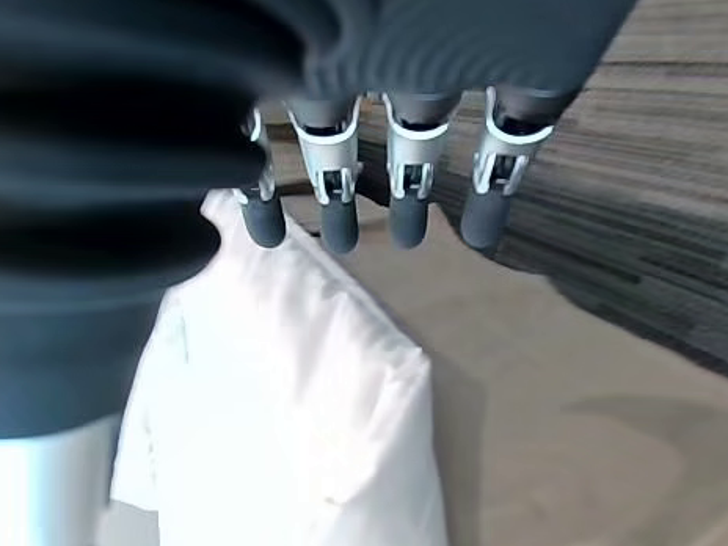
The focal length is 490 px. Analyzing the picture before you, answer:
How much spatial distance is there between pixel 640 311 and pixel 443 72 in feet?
2.298

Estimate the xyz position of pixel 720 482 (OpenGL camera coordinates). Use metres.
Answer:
(0.208, -0.123, -0.290)

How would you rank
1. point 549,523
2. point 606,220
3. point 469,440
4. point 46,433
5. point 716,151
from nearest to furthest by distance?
point 46,433, point 549,523, point 469,440, point 716,151, point 606,220

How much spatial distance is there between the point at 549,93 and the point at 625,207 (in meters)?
0.678

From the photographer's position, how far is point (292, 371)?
1.189ft

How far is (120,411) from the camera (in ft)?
0.267

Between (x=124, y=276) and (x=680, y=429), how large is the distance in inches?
14.54

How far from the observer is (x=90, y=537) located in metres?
0.087

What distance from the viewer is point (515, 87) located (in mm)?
82

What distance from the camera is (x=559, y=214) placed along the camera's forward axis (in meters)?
0.782

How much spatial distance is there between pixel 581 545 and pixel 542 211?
621 millimetres

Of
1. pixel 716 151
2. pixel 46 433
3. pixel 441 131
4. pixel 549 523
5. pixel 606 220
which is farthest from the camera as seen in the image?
pixel 606 220

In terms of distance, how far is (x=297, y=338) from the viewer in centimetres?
38.3

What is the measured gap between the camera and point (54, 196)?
0.056m

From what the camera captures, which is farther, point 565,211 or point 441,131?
point 565,211

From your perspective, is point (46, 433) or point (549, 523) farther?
point (549, 523)

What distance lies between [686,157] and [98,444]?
71.0 centimetres

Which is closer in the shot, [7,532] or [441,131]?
[7,532]

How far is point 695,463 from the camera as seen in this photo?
0.993ft

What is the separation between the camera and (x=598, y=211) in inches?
28.54

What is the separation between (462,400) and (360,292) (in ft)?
0.395

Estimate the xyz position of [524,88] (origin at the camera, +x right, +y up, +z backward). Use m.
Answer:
(0.025, 0.029, -0.083)

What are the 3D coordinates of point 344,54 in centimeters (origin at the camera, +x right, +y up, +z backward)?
(-0.3, 2.9, -6.9)
